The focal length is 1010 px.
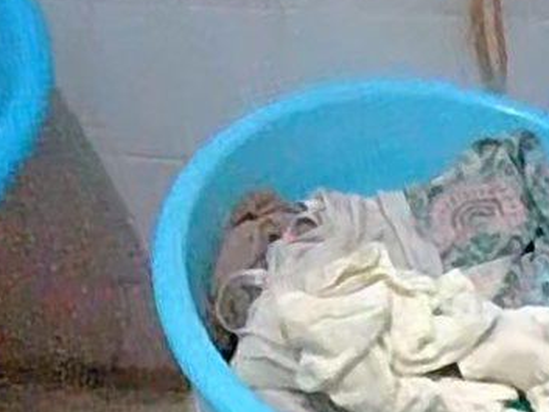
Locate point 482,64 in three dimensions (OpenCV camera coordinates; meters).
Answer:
(0.170, -0.115, 0.810)

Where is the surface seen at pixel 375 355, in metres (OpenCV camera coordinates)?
(0.052, 0.076, 0.529)

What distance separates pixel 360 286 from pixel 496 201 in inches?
5.13

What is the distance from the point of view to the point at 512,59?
31.73 inches

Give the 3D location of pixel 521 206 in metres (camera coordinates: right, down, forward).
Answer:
(0.154, 0.000, 0.628)

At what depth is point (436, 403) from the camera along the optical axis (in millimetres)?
533

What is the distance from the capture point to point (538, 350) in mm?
540

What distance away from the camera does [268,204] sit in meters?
0.664

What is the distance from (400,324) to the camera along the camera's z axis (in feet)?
1.801

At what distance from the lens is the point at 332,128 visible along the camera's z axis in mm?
690

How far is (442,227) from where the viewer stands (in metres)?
0.619

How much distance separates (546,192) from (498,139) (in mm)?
46

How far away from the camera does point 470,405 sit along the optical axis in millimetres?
545

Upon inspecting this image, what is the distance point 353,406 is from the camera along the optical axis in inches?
21.16
